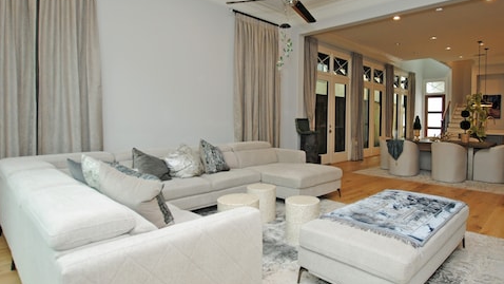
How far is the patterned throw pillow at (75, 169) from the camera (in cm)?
225.0
